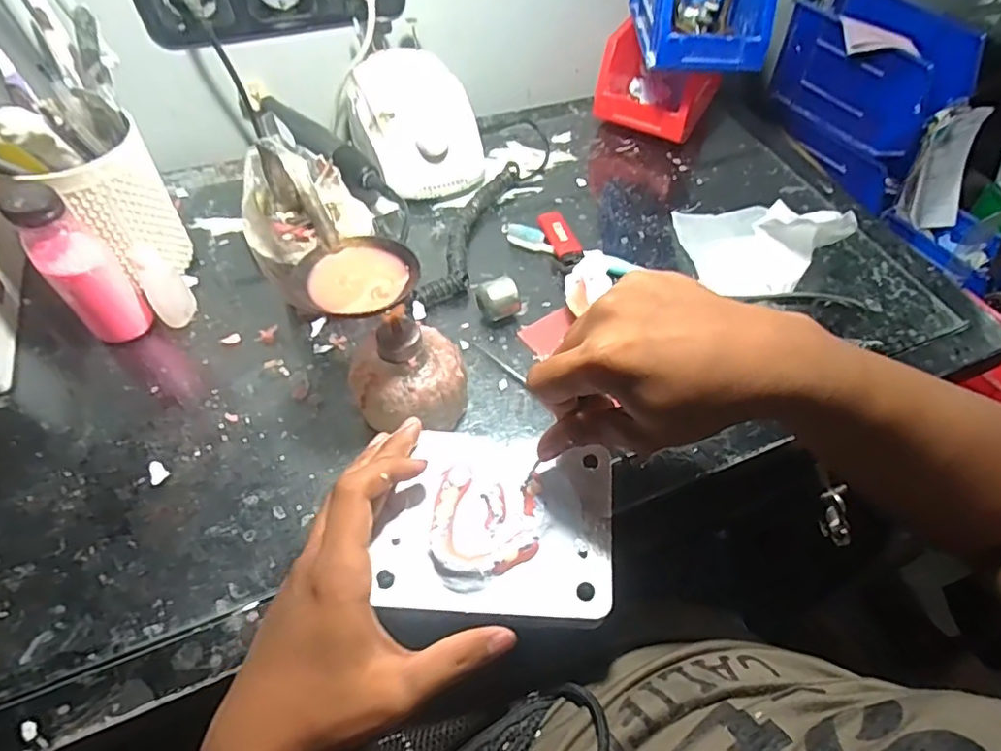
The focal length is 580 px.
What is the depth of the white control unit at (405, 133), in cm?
55.3
